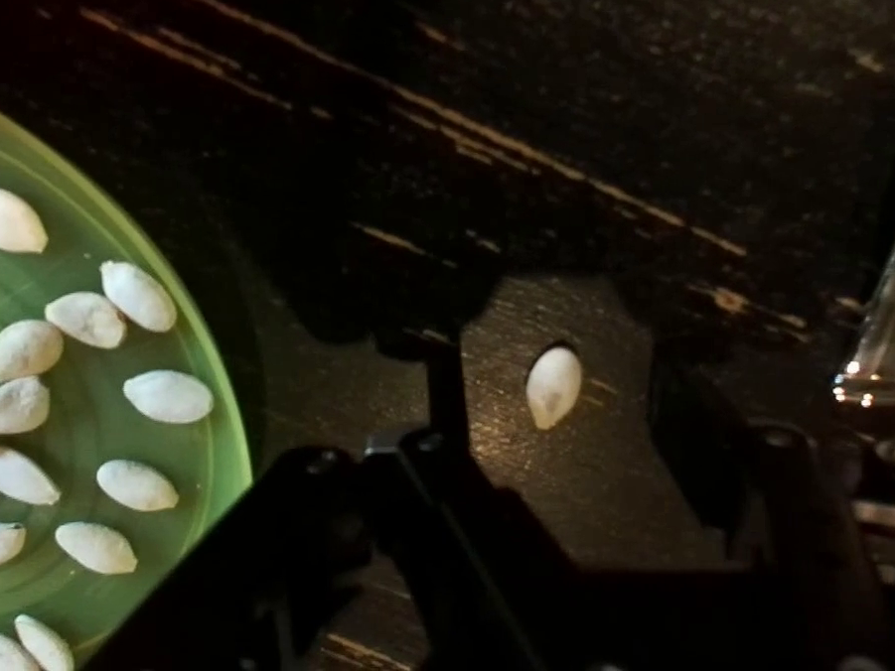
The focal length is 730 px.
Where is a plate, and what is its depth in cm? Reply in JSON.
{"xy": [77, 422], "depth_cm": 17.4}
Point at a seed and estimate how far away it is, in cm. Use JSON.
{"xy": [555, 385], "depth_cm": 17.2}
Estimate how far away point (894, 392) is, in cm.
17.1
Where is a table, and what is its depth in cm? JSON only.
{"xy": [536, 84], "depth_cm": 15.0}
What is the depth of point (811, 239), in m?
0.160
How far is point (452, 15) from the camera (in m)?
0.146
